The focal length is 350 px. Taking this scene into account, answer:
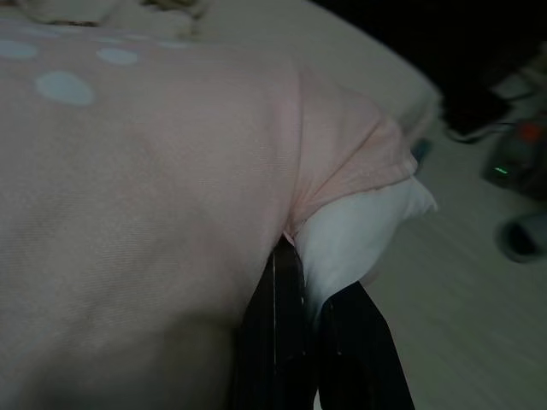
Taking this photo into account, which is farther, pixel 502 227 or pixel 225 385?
pixel 502 227

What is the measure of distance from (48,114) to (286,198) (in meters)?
0.058

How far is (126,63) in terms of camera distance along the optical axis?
0.094 meters

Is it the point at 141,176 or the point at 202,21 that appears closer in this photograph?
the point at 141,176

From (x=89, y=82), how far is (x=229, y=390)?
79 millimetres

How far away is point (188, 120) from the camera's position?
3.42 inches

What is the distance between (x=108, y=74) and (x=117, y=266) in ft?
0.169

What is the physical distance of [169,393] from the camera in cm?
6.9

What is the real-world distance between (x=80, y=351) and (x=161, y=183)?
36mm

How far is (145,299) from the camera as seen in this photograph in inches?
2.73

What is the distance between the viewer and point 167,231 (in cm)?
7.3

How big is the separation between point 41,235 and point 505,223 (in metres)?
1.061

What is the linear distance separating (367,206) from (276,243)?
2.9 centimetres

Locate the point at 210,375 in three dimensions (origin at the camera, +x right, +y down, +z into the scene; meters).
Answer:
(-0.013, 0.037, 0.073)

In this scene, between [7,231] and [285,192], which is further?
[285,192]

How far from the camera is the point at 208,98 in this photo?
0.307 feet

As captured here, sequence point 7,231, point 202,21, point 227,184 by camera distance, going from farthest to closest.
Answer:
1. point 202,21
2. point 227,184
3. point 7,231

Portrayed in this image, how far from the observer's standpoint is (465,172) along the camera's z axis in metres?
0.994

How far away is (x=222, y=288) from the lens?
7.8 centimetres

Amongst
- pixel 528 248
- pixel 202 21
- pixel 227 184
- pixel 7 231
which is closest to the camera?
pixel 7 231

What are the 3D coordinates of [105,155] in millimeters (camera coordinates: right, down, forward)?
(-35, -10, 72)

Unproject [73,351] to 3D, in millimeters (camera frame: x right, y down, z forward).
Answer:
(-37, 28, 63)

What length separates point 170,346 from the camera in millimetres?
70
